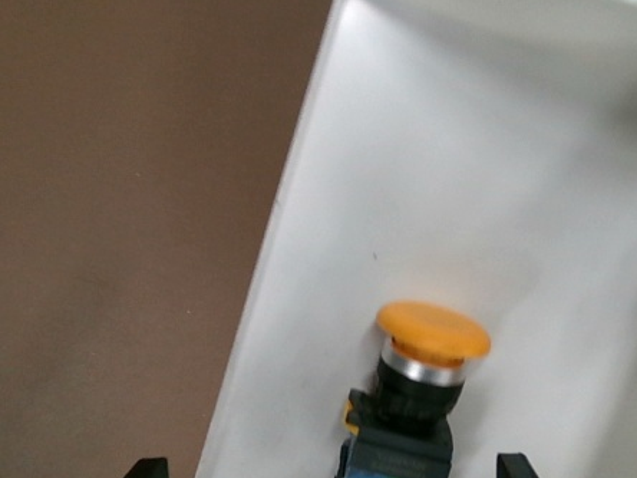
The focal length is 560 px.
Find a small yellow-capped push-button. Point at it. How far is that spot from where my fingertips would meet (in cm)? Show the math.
Where the fingertips would meet: pixel (333, 465), depth ≈ 16.4 cm
Small yellow-capped push-button: pixel (439, 336), depth ≈ 19.1 cm
Ahead = object depth - fingertip depth = 19.1 - 16.4 = 2.7 cm
Right of the fingertips ≈ 3.5 cm
Down from the fingertips ≈ -3.5 cm
Straight-line distance = √(ahead² + right² + down²) = √(2.7² + 3.5² + (-3.5)²) = 5.6 cm
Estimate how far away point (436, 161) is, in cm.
19.6
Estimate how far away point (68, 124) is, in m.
0.404
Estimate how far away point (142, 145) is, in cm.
40.7
